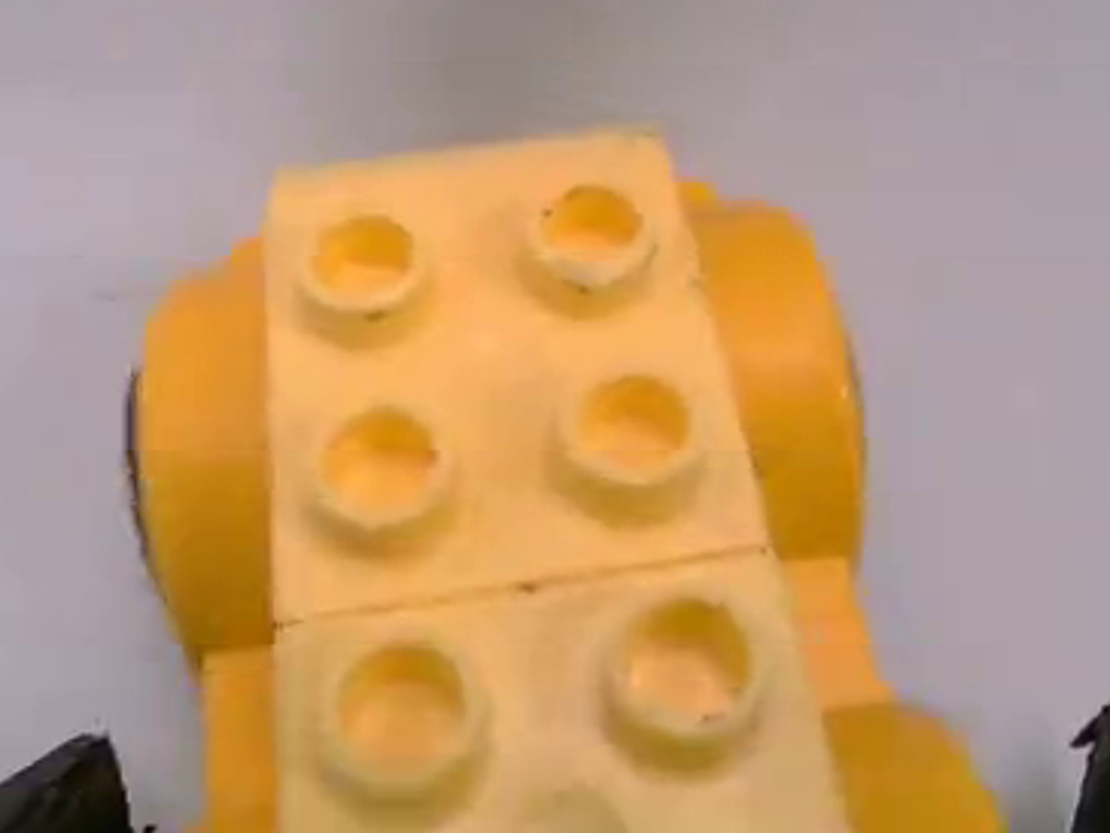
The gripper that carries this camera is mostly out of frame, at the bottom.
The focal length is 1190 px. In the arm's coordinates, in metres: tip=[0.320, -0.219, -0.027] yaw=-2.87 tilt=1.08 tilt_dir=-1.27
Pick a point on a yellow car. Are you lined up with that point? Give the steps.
Yellow car: pixel (545, 582)
Going straight down, the gripper lands at: (603, 794)
Gap right in the image ≈ -0.002 m
Gap up in the image ≈ 0.005 m
Image right, in the arm's axes = (cos(yaw), sin(yaw)) = (cos(-2.87), sin(-2.87)) = (-0.963, -0.268)
Image up, in the arm's axes = (-sin(yaw), cos(yaw)) = (0.268, -0.963)
Move = gap right · image right + gap up · image up = -0.002 · (-0.963, -0.268) + 0.005 · (0.268, -0.963) = (0.003, -0.004) m
Target = tip + move = (0.320, -0.219) + (0.003, -0.004) = (0.323, -0.223) m
Distance to move = √(0.003² + (-0.004)²) = 0.005 m
Lined up (within 0.02 m)? 0.005 < 0.02, so yes
